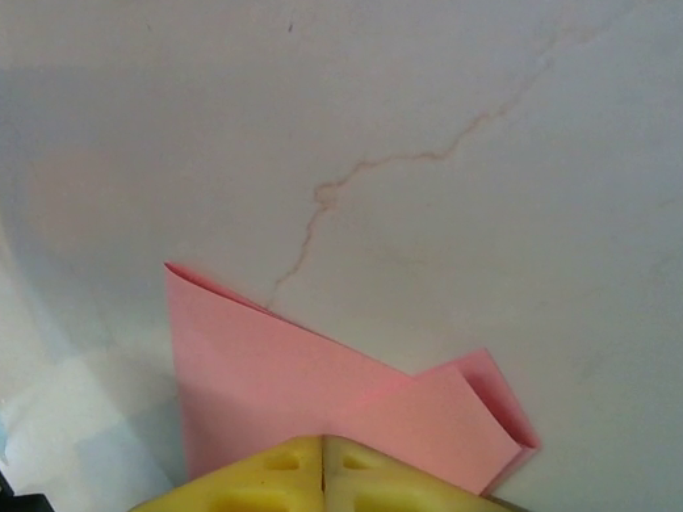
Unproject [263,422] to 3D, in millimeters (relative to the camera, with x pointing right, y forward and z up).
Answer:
(-16, 105, -34)

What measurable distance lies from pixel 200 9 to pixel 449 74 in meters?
0.049

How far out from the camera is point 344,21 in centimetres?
6.7

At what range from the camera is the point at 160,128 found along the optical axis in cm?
10.3

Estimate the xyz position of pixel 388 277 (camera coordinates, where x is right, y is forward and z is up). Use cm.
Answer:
(0.6, 7.3, -0.3)

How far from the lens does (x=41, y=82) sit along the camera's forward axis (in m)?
0.139

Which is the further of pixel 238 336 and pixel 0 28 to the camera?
pixel 0 28

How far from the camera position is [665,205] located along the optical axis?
4.8 centimetres

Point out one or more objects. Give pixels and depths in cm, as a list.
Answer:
- paper (293,382): 9.5 cm

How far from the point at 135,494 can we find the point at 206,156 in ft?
0.468

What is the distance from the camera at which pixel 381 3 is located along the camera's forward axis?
6.3 cm

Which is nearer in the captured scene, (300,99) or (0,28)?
(300,99)

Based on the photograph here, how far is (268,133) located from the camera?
3.23 inches

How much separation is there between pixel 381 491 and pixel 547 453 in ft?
0.074

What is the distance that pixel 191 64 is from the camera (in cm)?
9.1

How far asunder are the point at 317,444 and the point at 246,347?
2.7 centimetres

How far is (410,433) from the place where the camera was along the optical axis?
0.254 ft

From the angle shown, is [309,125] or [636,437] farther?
[309,125]
